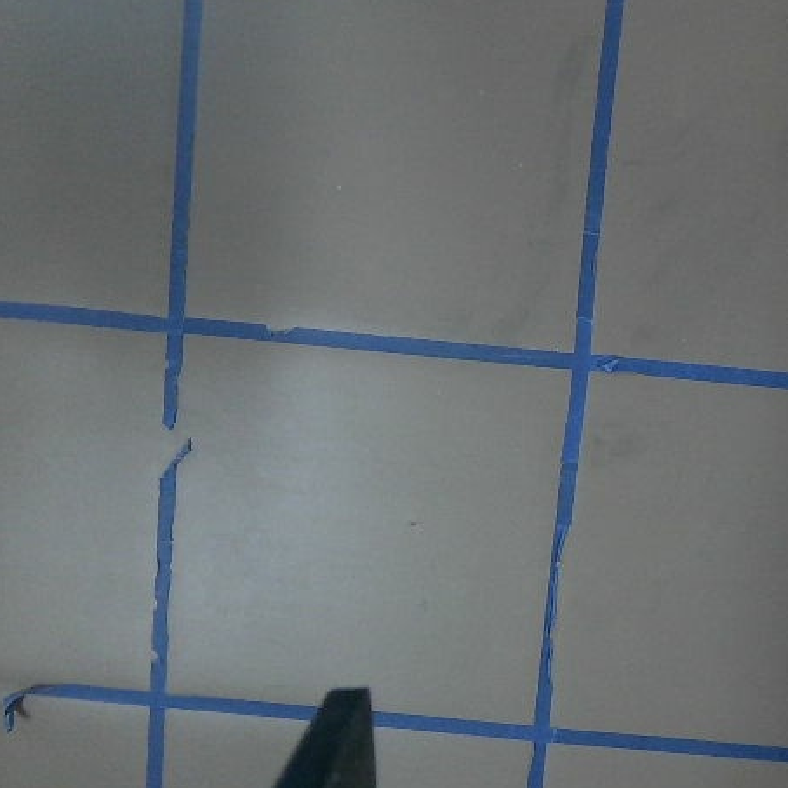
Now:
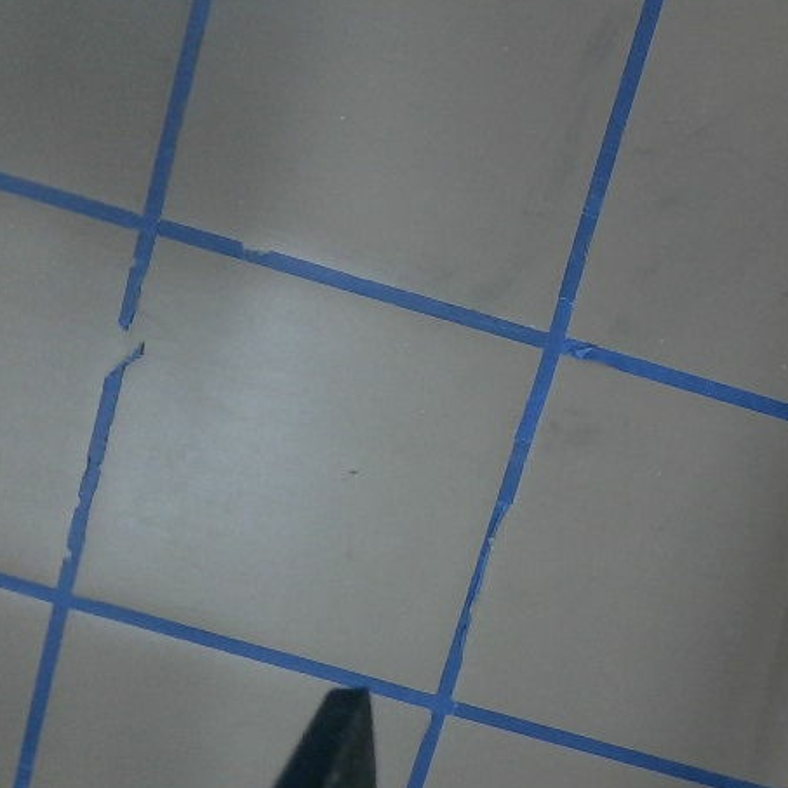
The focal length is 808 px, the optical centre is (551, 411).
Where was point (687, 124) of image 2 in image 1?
[668, 128]
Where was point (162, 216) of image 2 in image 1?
[186, 315]
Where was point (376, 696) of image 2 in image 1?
[475, 738]
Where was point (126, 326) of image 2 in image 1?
[171, 425]
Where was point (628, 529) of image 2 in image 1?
[688, 528]
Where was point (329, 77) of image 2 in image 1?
[320, 152]
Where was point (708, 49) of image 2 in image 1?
[674, 53]
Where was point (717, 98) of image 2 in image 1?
[692, 97]
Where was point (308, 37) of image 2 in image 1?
[293, 119]
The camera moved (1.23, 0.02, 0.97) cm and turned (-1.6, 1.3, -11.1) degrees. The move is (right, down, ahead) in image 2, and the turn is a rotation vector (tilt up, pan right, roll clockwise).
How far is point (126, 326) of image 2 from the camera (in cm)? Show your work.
Same point in image 1: (171, 425)
Lens distortion: small
Without the rotation = (171, 425) rotated by (1.6, -1.3, 11.1) degrees = (155, 327)
Disparity in x = 155 − 126 = 29 px
Pixels from centre = 155 − 551 = -396 px
Depth = (focal length × move right − pixels from centre × move ahead) ÷ disparity = (808 × 1.23 − (-396) × 0.97) ÷ 29 = (993.84 − (-384.12)) ÷ 29 = 1377.96 ÷ 29 = 47.5 cm
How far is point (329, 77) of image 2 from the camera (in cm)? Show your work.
Same point in image 1: (320, 152)
Lens distortion: small
Without the rotation = (320, 152) rotated by (1.6, -1.3, 11.1) degrees = (355, 83)
Disparity in x = 355 − 329 = 26 px
Pixels from centre = 355 − 551 = -196 px
Depth = (focal length × move right − pixels from centre × move ahead) ÷ disparity = (808 × 1.23 − (-196) × 0.97) ÷ 26 = (993.84 − (-190.12)) ÷ 26 = 1183.96 ÷ 26 = 45.5 cm
